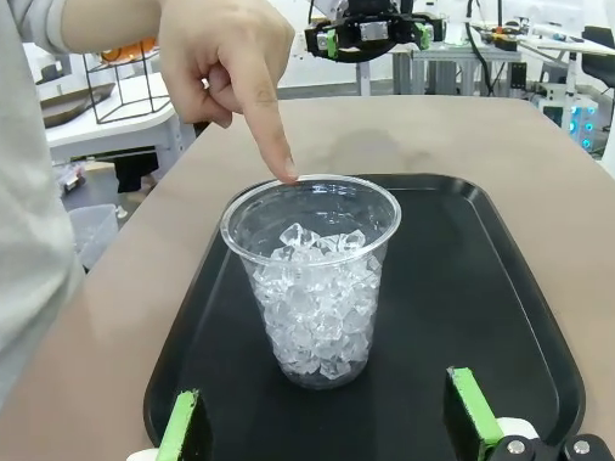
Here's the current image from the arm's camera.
[request] i need the depth for point x=3, y=298
(Unit: mm)
[reply] 337
[request] Does point x=333, y=232 sit beyond the 200 millimeters mark from the camera? Answer yes or no.
[reply] Yes
[request] Could you estimate how far point x=243, y=363 is from the camera in mm?
[reply] 285
[request] For this image, determine the depth of point x=213, y=26. (Unit: mm)
[reply] 250
[request] What's the camera depth reading for point x=486, y=158 in mm?
[reply] 532
[request] Say the depth of point x=270, y=350. (Unit: mm)
[reply] 292
